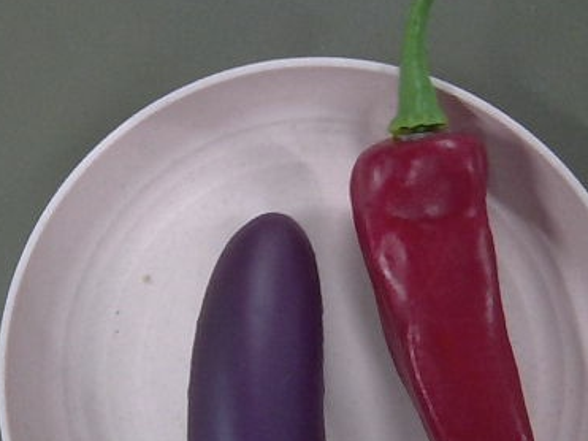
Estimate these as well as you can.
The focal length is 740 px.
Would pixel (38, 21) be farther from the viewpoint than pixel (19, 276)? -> Yes.
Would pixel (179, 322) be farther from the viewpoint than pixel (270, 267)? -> Yes.
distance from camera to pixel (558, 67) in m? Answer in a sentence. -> It's about 0.260 m away.
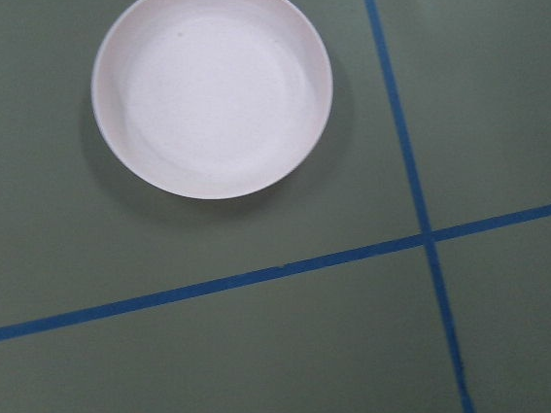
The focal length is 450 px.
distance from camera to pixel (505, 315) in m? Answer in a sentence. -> It's about 0.401 m away.
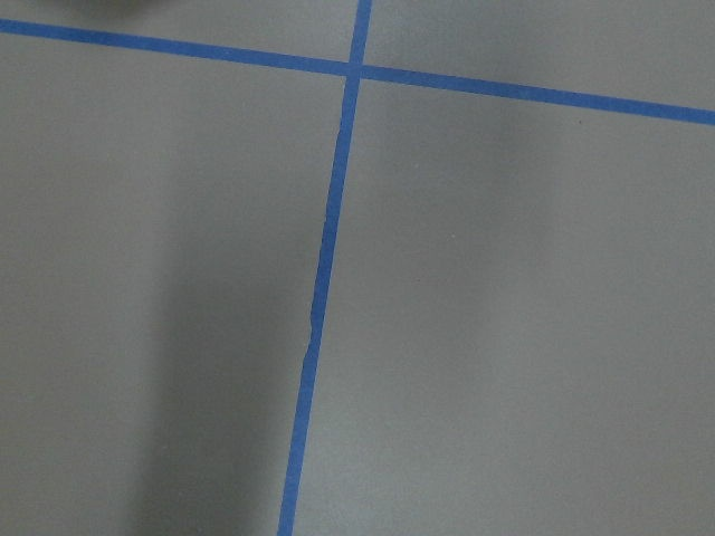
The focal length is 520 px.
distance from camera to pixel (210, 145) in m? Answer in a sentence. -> It's about 0.371 m away.
